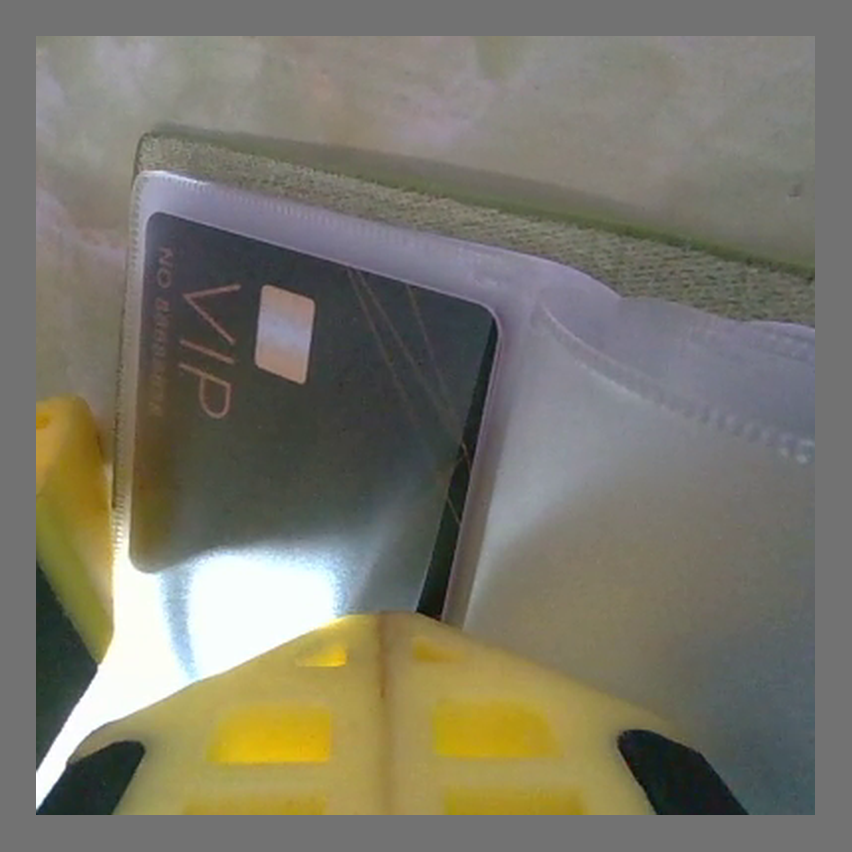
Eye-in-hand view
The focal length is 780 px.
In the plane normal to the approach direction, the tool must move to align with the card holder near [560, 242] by 2 centimetres to the right and 5 centimetres up.
